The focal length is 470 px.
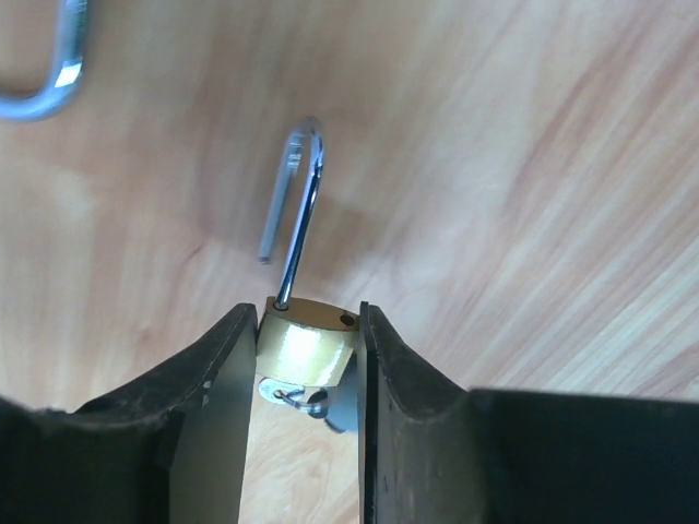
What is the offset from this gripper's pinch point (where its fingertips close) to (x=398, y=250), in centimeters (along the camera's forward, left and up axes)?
(0.9, -3.2, 2.1)

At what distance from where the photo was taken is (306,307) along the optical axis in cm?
14.8

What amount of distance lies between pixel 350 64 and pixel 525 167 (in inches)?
2.30

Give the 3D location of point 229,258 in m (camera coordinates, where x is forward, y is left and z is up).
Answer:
(0.164, 0.043, 0.001)

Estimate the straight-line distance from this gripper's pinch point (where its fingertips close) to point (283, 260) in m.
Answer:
0.024

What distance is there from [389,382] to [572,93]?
9.3cm

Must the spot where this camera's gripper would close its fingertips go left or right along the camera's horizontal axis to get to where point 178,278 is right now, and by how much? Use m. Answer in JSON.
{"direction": "left", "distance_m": 0.048}

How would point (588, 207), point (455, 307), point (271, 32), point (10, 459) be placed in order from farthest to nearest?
1. point (455, 307)
2. point (588, 207)
3. point (271, 32)
4. point (10, 459)

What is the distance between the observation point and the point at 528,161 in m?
0.137

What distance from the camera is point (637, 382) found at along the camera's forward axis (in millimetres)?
189

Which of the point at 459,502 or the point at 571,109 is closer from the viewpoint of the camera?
the point at 459,502

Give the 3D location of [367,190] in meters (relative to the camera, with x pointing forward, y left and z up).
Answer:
(0.146, -0.005, 0.022)

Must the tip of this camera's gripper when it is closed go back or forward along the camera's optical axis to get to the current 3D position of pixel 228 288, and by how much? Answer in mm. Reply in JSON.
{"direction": "forward", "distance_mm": 24}

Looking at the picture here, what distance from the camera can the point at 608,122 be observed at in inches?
5.10

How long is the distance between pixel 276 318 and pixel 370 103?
6.8cm

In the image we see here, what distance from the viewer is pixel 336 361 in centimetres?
14.7

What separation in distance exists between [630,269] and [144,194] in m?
0.161

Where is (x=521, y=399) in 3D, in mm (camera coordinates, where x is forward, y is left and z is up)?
(35, -12, -10)

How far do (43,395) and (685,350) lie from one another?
0.919 feet

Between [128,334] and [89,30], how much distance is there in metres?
0.119

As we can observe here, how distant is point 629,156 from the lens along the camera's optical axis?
0.443ft

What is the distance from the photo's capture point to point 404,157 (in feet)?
0.454

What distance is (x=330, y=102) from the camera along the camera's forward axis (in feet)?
0.425

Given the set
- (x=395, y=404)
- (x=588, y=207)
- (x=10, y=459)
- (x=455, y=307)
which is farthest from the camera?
(x=455, y=307)

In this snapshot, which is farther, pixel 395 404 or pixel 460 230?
pixel 460 230

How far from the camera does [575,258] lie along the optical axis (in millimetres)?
156

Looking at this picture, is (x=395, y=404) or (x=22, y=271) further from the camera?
(x=22, y=271)
